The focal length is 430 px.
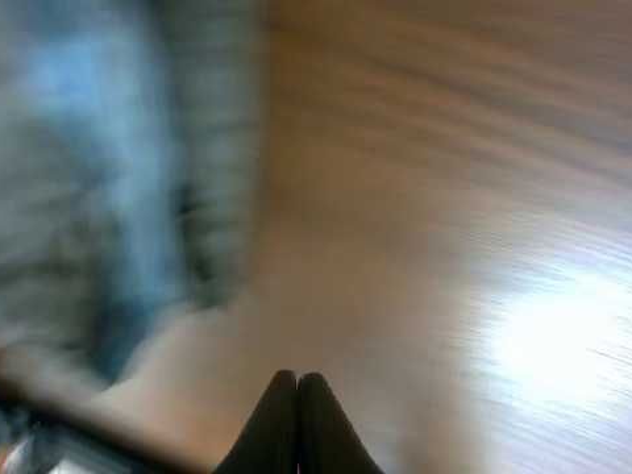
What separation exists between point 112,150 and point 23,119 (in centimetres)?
5.6

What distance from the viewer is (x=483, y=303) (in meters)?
0.194

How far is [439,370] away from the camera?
0.221 m

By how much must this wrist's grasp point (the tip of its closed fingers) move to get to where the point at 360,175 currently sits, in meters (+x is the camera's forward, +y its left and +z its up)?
(0.085, -0.023, 0.060)

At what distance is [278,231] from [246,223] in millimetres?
16

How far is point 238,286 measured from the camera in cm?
23.0

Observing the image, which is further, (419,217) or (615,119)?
(419,217)

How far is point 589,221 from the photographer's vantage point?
0.538 feet

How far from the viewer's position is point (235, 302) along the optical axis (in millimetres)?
237

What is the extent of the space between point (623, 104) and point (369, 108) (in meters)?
0.083

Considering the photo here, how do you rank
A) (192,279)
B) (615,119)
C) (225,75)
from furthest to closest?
(192,279) > (225,75) > (615,119)

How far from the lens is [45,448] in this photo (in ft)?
1.202

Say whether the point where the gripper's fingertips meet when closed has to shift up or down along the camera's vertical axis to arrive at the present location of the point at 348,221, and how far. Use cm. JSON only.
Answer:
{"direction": "up", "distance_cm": 4.1}

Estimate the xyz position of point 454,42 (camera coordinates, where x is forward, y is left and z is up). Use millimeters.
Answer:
(147, -47, 66)

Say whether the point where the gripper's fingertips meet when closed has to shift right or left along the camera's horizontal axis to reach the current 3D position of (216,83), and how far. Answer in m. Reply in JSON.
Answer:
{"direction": "left", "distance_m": 0.037}

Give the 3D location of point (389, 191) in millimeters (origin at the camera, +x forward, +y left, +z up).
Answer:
(180, -30, 19)

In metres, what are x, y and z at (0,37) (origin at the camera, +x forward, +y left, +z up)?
(0.193, 0.149, 0.094)

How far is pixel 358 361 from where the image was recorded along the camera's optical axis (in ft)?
0.766

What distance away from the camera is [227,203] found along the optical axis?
205 millimetres

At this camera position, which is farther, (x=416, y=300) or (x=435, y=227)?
(x=416, y=300)

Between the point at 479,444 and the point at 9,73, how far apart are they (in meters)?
0.312

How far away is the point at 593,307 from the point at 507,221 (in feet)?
0.173

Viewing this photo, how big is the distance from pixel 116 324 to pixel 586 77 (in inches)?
10.24

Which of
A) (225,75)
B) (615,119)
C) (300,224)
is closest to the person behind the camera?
(615,119)

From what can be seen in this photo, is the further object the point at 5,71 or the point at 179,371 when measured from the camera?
the point at 179,371

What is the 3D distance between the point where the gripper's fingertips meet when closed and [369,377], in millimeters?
152

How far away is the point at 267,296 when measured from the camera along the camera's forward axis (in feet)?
0.749
